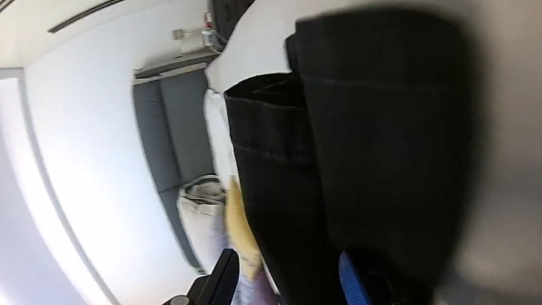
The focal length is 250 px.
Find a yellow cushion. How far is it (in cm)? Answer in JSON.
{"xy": [242, 237], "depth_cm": 109.2}
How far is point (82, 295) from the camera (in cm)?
234.0
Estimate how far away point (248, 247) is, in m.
1.054
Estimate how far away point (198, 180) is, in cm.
214.7
